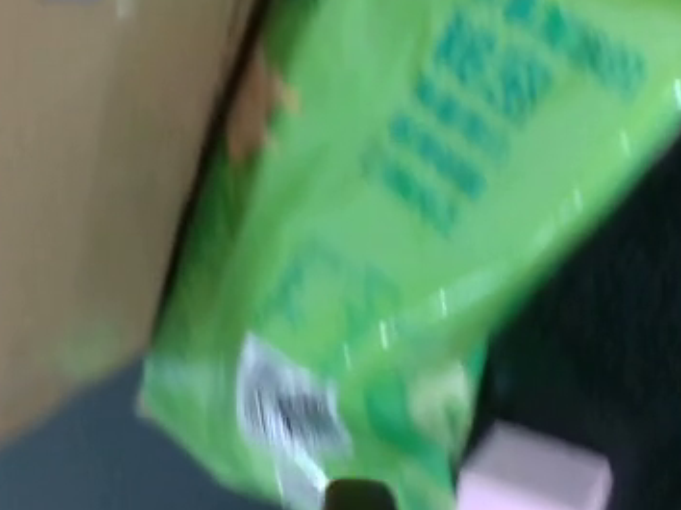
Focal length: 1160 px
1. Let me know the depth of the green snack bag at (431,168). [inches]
11.4
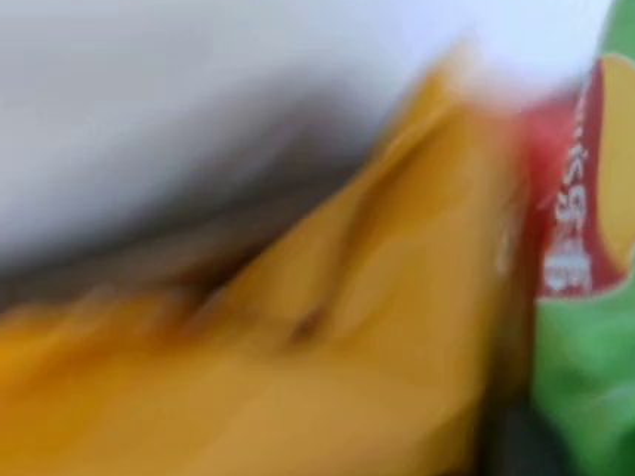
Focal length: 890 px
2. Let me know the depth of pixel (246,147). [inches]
8.4
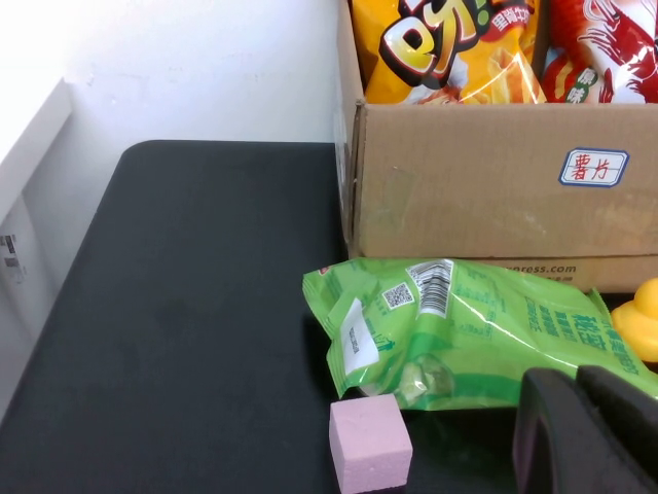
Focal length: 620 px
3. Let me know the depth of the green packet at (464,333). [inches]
13.8
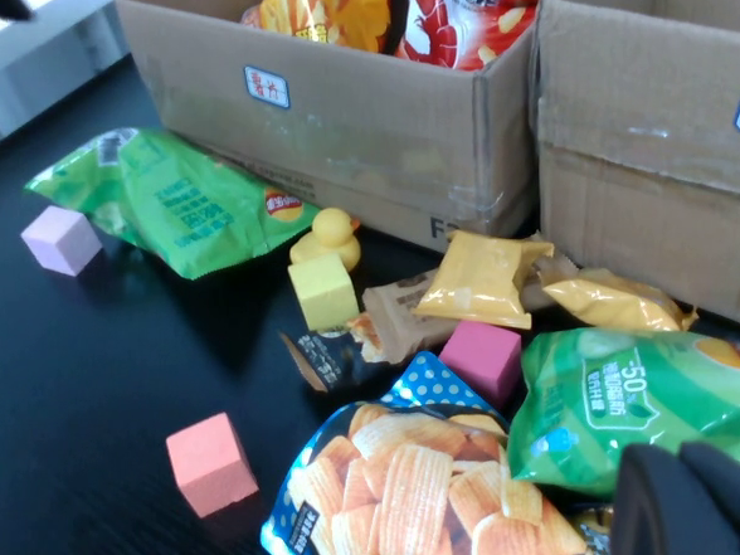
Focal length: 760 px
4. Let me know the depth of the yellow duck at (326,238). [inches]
21.3
